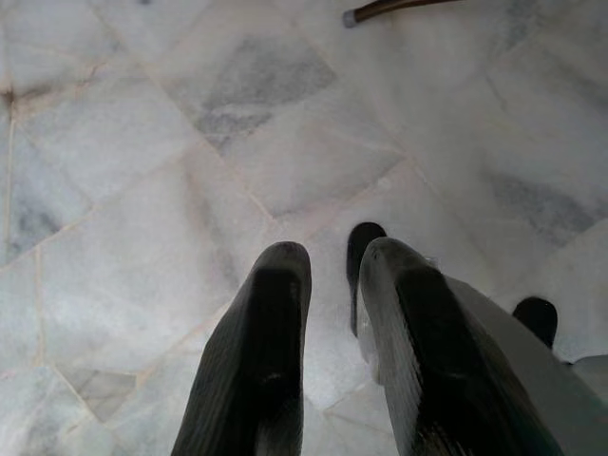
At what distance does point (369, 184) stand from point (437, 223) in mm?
134

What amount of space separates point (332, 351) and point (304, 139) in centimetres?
36.8

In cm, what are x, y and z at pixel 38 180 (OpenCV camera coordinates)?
(-49.0, -9.0, 70.9)

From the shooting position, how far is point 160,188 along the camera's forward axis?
2.284 feet

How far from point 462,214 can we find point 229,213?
15.78 inches

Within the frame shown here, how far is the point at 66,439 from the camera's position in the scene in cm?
68.8

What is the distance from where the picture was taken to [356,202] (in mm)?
674

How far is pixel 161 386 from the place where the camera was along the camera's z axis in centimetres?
68.3

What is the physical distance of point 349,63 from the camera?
68.7 cm

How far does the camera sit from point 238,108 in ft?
2.275

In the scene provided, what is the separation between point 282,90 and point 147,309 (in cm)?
45.3

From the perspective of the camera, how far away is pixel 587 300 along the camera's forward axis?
654 millimetres

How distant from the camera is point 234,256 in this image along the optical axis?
0.683 m

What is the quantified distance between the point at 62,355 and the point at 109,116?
1.433 feet

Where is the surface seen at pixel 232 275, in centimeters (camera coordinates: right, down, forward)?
(-13.1, 7.9, 68.3)

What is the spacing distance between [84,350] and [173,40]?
57.8 cm

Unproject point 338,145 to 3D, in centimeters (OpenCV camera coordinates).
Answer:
(5.4, -14.5, 68.0)

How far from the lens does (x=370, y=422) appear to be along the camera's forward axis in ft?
2.163
